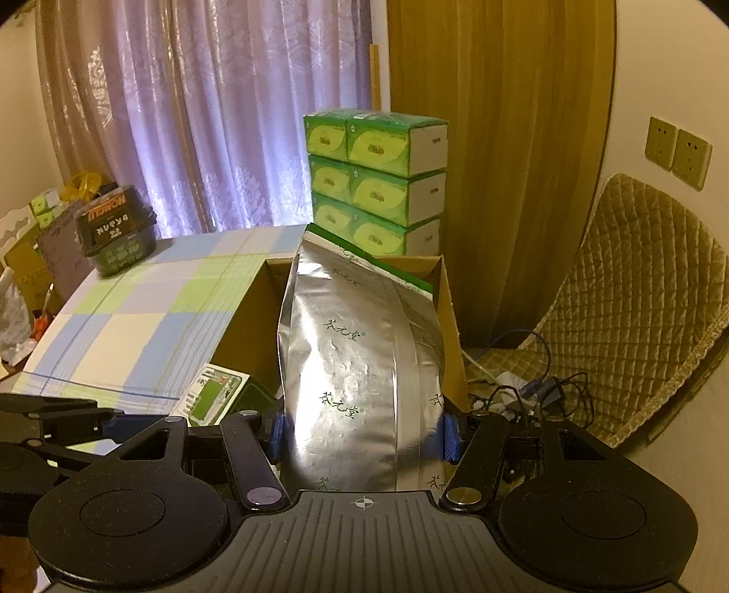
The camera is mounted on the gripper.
Could you estimate how much farther the point at (82, 205) is from the camera than the green medicine box @ (216, 395)? (in cm) approx. 89.6 cm
Could you estimate how much farther the dark tub @ (116, 231) is from the camera than the silver foil bag @ (360, 361)? (in cm) approx. 47.6 cm
Could you estimate how much farther the quilted chair @ (637, 309) is from the camera than the point at (467, 439)? (in cm) approx. 37.6 cm
Distance of the point at (314, 451) from camera < 6 cm? no
Next: the point at (451, 132) or the point at (320, 95), which is closer to the camera? the point at (451, 132)
how far away is the point at (207, 90) from the silver foil bag @ (360, 361)
(in cm) approx. 159.5 cm
Tell me if the point at (194, 130) is beyond 300 cm from the camera. no
Please tell me the depth of the point at (207, 90) as seen from the camera. (in cm) approx. 114.1 cm
